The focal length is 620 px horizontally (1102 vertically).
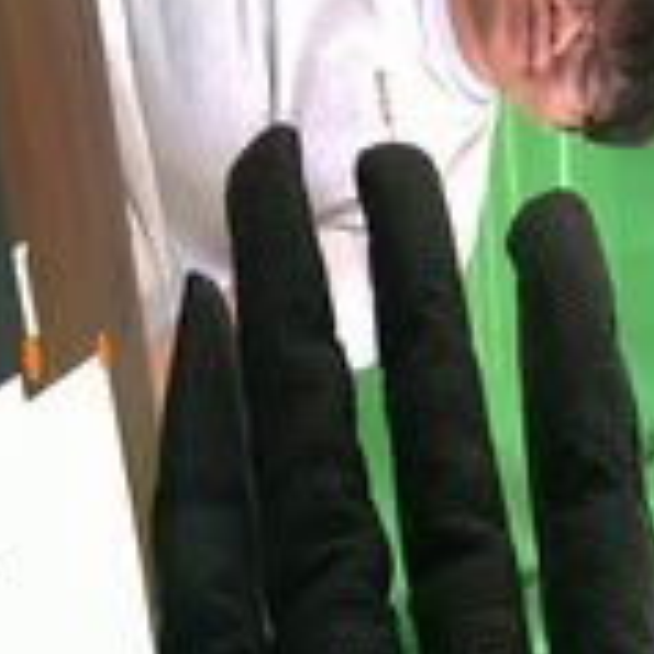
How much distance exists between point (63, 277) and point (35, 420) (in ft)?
0.176

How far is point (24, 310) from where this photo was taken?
31.5 centimetres

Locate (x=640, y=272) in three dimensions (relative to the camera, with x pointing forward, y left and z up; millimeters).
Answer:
(1379, -738, 76)

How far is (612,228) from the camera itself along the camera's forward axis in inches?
53.73

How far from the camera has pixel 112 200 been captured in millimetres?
423

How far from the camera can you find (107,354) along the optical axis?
1.280ft

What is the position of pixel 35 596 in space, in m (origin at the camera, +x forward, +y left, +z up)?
(0.298, 0.129, -0.069)

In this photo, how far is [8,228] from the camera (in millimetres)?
310

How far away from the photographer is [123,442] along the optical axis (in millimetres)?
397

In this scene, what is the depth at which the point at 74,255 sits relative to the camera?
0.363 m

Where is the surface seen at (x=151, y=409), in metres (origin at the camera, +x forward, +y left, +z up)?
(0.444, 0.117, -0.032)

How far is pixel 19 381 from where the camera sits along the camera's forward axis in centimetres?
30.4

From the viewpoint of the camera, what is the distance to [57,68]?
372mm

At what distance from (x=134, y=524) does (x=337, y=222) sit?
35.2 centimetres
